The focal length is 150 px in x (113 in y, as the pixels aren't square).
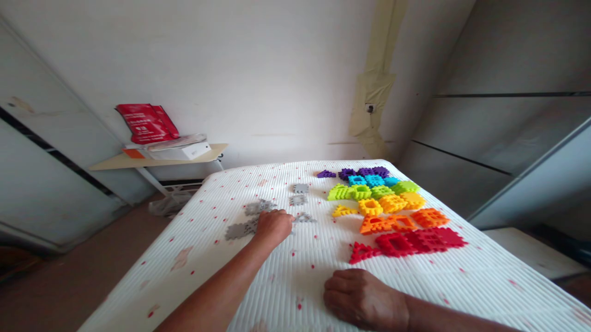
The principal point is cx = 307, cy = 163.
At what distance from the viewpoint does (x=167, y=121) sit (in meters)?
1.100

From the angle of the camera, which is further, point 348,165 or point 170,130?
point 170,130

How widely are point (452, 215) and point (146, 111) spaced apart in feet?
5.806

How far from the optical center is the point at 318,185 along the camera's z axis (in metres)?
0.560

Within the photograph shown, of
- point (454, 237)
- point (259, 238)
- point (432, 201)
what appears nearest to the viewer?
point (259, 238)

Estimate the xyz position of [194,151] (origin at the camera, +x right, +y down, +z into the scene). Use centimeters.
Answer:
(-79.1, -11.3, 102.2)

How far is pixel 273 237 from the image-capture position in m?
0.303

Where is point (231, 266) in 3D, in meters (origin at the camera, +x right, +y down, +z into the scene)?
(-0.131, 0.239, 0.254)

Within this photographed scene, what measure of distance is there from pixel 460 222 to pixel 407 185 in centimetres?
16.2

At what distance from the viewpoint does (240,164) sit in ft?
4.840

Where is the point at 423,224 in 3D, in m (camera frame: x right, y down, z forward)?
(0.298, 0.204, 0.371)

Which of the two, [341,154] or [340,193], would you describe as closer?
[340,193]

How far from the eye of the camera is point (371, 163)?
0.695 metres

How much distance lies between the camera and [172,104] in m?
1.334

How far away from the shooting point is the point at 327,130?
129.4cm

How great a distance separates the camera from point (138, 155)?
1058 millimetres

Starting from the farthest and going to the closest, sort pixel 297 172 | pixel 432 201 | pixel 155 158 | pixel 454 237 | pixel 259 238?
pixel 155 158 → pixel 297 172 → pixel 432 201 → pixel 454 237 → pixel 259 238

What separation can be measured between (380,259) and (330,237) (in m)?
0.113

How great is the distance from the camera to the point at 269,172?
0.651m

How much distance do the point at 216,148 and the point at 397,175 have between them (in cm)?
129.3

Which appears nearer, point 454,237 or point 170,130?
point 454,237

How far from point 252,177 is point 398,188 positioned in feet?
1.800

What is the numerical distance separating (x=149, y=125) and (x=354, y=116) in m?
1.528
